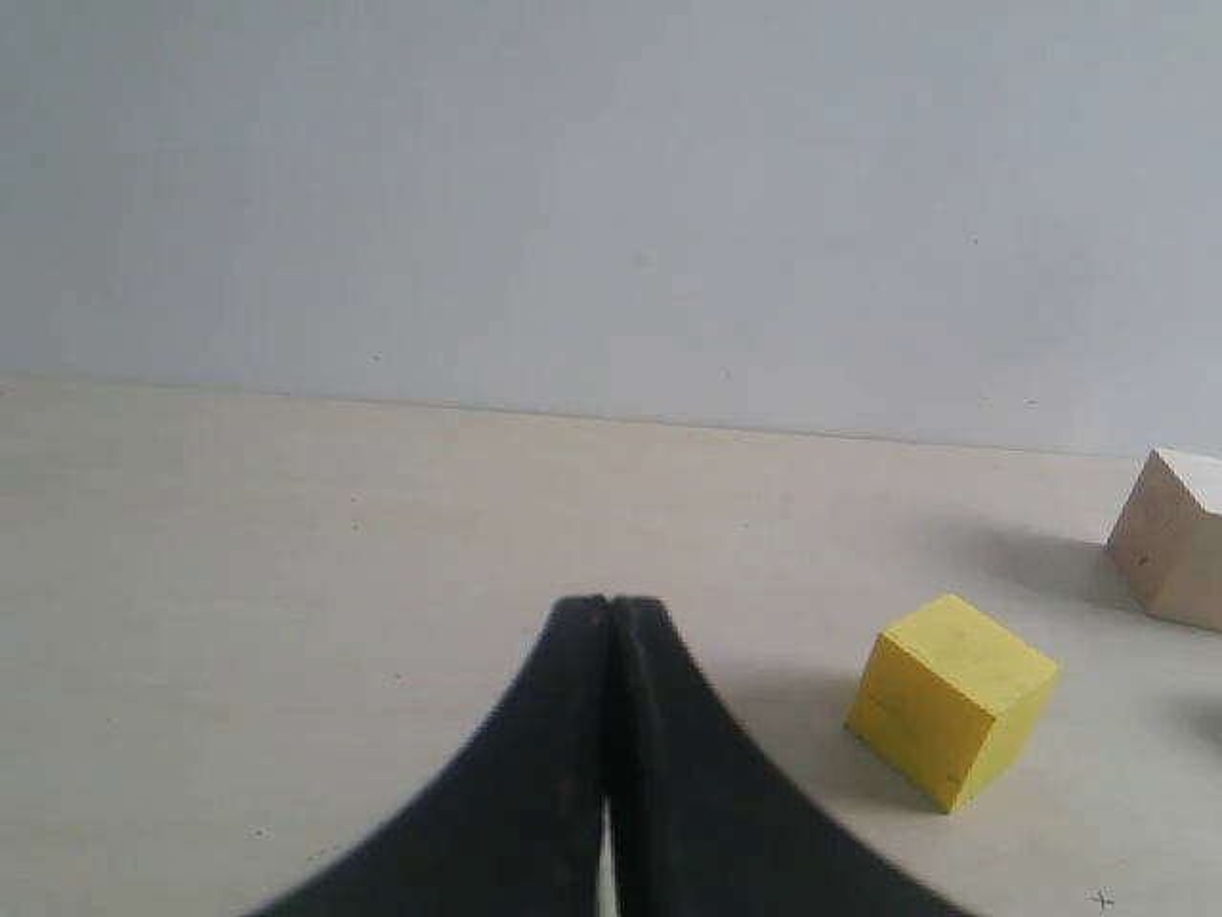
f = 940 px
Question: distance from the yellow cube at (951, 700) to the large wood cube at (1175, 535)? No need to be exact. Reply in plain English.
Answer: Just about 253mm.

Question: From this photo, how wide is the yellow cube at (951, 700)? No need to be exact. Reply in plain English.
Answer: 88mm, roughly.

Question: Need depth of the large wood cube at (1175, 535) from the camera. No need to be exact. Reply in plain English.
Answer: Its depth is about 565mm.

